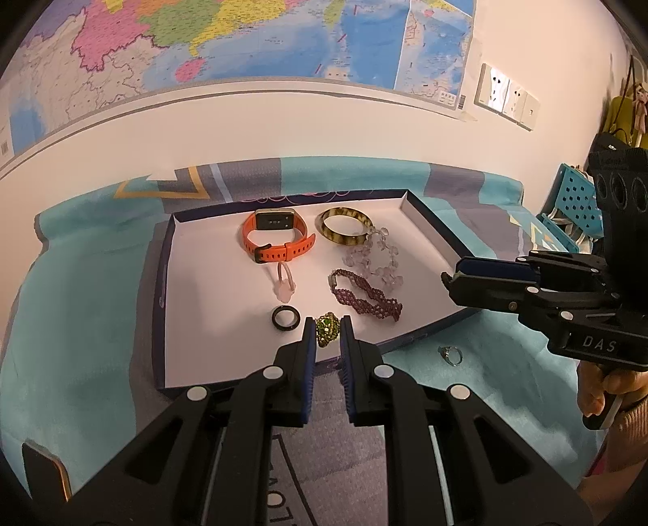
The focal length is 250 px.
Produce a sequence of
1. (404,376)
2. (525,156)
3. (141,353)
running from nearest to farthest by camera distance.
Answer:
(404,376)
(141,353)
(525,156)

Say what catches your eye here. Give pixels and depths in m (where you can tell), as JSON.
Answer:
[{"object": "orange watch", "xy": [275, 238]}, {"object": "purple beaded bracelet", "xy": [366, 294]}, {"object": "tortoiseshell bangle", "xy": [345, 230]}, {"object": "green-and-gold beaded ornament", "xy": [326, 328], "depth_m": 0.127}, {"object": "pale pink charm", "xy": [285, 287], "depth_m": 0.212}, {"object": "small silver ring", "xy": [451, 355]}]

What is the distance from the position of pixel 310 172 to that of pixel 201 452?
0.33 meters

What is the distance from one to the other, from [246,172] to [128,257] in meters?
0.18

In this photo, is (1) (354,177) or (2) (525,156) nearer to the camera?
(1) (354,177)

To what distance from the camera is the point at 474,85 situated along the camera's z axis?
0.985 ft

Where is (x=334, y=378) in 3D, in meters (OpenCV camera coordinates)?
(0.006, 0.084, 0.163)

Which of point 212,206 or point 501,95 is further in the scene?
point 501,95

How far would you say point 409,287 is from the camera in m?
0.23

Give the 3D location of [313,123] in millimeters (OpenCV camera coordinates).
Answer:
(-16, -186, 300)

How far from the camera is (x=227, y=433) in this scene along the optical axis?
0.05 m

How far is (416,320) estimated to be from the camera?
20.4cm

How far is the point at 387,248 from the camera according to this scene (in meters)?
0.27

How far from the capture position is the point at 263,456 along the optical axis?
47 millimetres

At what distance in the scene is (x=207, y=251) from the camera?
227mm

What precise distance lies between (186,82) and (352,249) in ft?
0.93

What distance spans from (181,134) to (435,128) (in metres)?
0.39

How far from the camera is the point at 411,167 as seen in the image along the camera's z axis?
0.38 m
